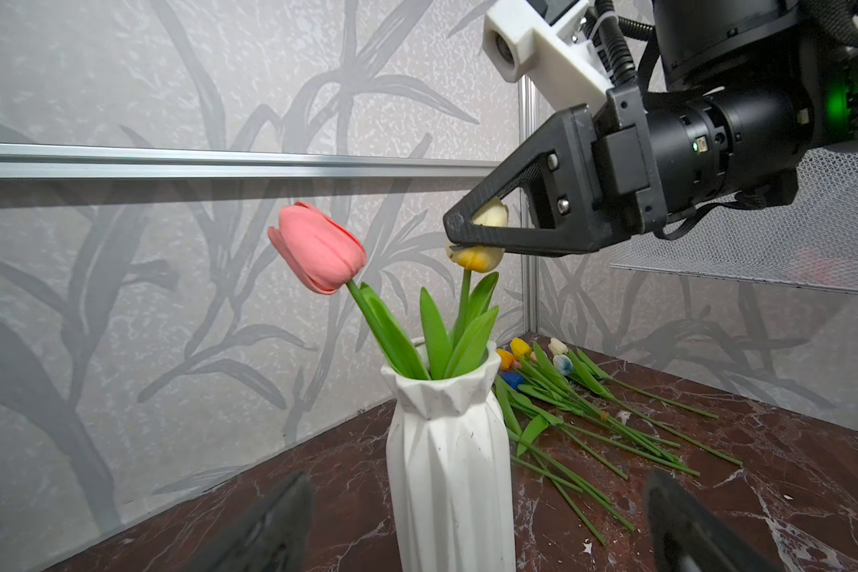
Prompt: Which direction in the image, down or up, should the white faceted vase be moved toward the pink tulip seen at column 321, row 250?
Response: up

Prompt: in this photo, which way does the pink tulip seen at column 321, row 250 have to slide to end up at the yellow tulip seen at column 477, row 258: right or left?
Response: right

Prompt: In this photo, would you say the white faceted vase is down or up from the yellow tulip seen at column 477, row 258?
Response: down

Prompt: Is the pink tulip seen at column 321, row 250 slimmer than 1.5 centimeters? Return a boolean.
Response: false

